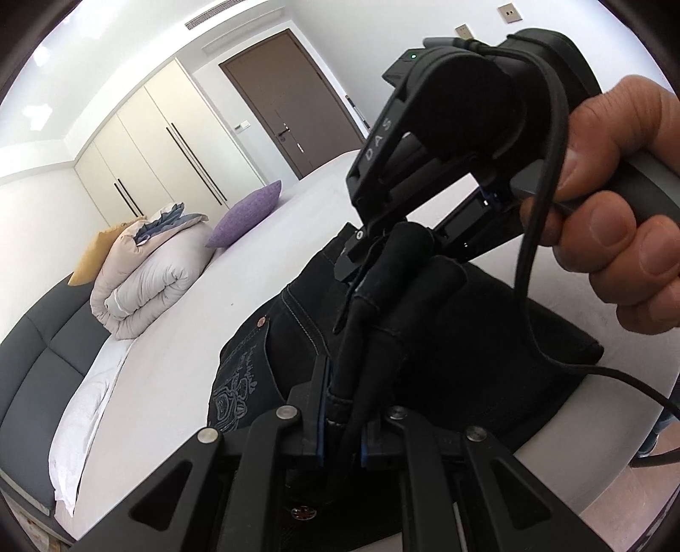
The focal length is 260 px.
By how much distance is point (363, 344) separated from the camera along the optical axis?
8.1 cm

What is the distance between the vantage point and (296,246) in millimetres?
512

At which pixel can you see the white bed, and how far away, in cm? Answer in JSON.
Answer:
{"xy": [178, 340], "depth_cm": 53.7}

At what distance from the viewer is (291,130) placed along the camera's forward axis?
7.810 feet

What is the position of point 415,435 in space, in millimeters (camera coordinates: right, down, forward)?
(22, 41, 65)

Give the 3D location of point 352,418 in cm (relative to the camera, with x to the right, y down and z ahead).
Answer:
(0.4, 4.0, 7.7)

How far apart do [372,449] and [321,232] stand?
46.0 centimetres

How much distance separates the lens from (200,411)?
0.278 meters

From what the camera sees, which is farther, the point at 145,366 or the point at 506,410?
the point at 145,366

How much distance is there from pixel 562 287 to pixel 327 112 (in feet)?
9.828

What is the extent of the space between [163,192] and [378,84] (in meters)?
2.178

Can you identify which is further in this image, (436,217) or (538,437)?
(436,217)

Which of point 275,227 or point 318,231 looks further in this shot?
point 275,227

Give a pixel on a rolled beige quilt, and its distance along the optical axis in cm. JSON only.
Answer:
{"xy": [145, 279], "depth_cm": 84.6}

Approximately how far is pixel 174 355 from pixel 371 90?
97.29 inches

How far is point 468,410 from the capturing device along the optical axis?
0.421 ft

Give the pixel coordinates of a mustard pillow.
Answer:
(95, 255)

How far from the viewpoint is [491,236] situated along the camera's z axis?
12.2 cm

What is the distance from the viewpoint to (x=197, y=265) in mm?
953

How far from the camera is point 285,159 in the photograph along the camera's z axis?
2.526 m

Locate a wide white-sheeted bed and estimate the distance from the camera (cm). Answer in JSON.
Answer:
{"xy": [178, 361], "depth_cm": 44.0}

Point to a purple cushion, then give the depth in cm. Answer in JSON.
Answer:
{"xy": [248, 218], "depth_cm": 101.3}
